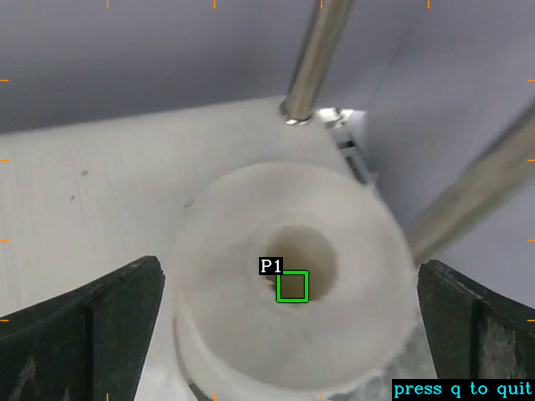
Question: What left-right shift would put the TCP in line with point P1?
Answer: left 0.4 cm

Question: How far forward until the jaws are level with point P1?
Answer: around 2.5 cm

